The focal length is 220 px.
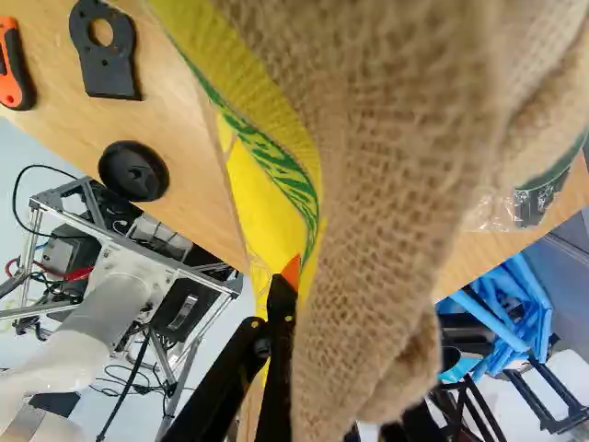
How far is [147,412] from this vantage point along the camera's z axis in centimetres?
200.6

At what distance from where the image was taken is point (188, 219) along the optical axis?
1.198 ft

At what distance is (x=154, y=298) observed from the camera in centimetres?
63.6

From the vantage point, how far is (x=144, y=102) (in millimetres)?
279

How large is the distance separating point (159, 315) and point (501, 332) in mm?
1406

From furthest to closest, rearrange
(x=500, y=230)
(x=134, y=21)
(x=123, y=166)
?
(x=500, y=230) > (x=123, y=166) > (x=134, y=21)

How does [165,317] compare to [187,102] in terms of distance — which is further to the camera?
[165,317]

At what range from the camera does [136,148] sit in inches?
11.63

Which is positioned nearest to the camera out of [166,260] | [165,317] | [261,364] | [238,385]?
[238,385]

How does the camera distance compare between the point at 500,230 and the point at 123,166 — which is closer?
the point at 123,166

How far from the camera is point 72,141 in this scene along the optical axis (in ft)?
0.962

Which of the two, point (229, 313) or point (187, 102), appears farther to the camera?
point (229, 313)

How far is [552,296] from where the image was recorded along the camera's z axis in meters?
1.149

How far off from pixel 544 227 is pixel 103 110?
765mm

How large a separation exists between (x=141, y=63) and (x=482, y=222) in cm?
57.5

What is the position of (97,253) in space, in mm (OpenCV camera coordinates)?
(-669, 77, 702)

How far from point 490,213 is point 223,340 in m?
1.726

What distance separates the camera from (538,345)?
1391 millimetres

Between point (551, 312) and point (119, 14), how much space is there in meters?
2.102

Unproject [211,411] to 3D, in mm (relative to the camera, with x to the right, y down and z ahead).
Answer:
(-36, 70, 84)

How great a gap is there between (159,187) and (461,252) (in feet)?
1.824

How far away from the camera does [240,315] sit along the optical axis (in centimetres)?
147.3

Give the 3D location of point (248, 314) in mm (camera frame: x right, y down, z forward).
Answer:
(-371, 563, 1467)
